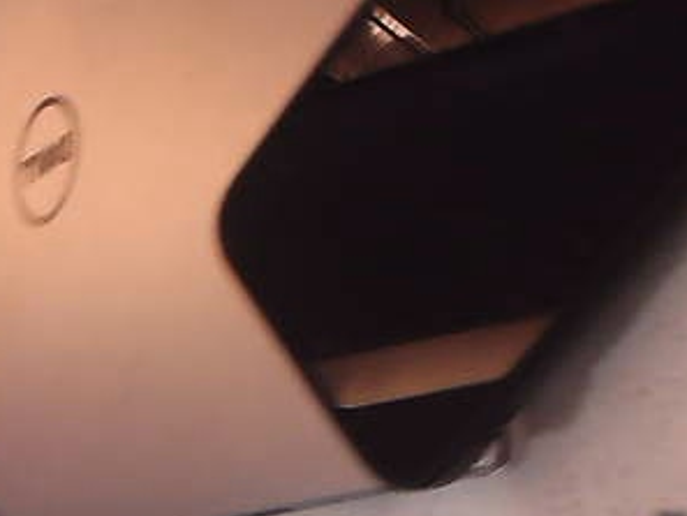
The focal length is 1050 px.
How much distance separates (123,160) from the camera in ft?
0.966

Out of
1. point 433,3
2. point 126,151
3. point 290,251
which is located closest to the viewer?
point 433,3

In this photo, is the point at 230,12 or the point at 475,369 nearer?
the point at 475,369

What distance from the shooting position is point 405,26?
0.216 meters

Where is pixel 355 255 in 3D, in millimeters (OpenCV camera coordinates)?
(2, -1, 219)

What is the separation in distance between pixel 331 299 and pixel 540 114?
0.061 metres

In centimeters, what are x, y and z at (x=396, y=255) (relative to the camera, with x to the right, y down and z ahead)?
(1.1, 0.0, 21.1)

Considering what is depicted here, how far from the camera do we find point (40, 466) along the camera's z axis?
12.32 inches

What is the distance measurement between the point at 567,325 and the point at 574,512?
0.131 feet

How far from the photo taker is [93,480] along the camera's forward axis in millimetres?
291

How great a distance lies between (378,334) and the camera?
0.212m

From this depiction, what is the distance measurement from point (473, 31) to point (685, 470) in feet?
0.297

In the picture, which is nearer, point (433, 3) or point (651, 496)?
point (651, 496)

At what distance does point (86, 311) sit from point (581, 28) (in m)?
0.170

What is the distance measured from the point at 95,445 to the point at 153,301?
44 mm

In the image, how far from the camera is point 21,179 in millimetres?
339

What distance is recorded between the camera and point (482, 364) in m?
0.193

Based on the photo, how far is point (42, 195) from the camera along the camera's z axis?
12.93 inches

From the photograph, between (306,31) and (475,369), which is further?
(306,31)

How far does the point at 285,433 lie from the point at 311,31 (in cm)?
8.9

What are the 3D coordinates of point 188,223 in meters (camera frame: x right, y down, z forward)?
(-0.039, -0.009, 0.268)

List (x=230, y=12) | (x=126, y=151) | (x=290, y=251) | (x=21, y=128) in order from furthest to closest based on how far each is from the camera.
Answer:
(x=21, y=128)
(x=126, y=151)
(x=230, y=12)
(x=290, y=251)

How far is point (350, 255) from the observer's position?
22.0 centimetres
